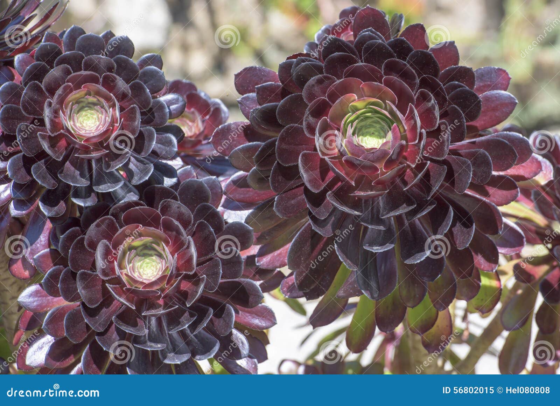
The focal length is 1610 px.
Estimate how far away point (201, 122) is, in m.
1.190
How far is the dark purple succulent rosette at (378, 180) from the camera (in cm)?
105.8
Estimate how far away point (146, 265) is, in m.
1.062
